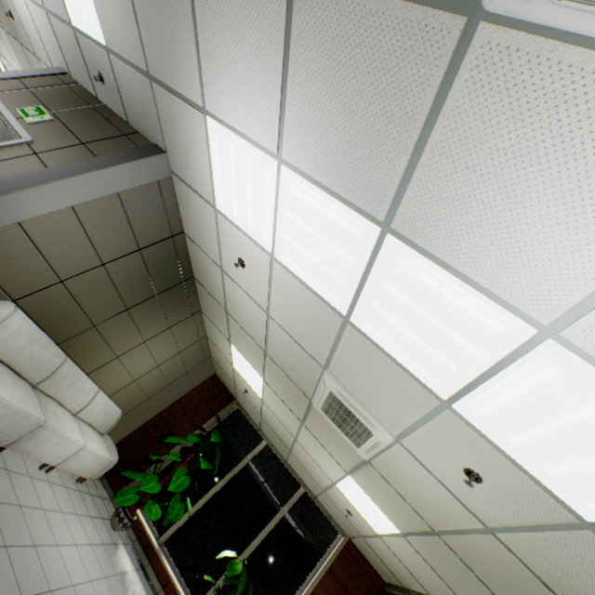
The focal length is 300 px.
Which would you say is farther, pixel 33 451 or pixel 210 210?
pixel 33 451

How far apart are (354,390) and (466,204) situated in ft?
7.34

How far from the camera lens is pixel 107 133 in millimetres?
3822

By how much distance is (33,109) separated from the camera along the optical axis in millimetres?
3934

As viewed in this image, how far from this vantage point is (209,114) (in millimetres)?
2643

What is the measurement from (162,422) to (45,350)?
424 cm

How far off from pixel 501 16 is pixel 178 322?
589 centimetres

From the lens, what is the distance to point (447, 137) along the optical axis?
4.50 feet

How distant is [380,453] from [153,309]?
418 cm

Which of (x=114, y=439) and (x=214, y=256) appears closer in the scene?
(x=214, y=256)

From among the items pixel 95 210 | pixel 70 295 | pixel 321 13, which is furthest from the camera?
pixel 70 295

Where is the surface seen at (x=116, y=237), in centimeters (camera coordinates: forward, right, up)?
(388, -236, 78)

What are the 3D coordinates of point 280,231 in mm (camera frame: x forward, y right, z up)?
(2703, -156, 604)

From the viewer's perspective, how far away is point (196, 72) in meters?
2.46

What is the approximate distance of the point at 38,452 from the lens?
13.3 ft

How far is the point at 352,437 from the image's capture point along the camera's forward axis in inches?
143

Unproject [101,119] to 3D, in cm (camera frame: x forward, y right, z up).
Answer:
(404, -266, 242)

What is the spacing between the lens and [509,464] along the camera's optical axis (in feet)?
6.81

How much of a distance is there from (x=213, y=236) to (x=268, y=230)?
1.30 m

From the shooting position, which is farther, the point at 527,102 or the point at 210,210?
the point at 210,210

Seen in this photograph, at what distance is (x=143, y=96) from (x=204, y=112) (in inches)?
49.6

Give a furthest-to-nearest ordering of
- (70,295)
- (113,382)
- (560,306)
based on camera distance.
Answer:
(113,382) → (70,295) → (560,306)

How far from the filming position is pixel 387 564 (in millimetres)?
5383
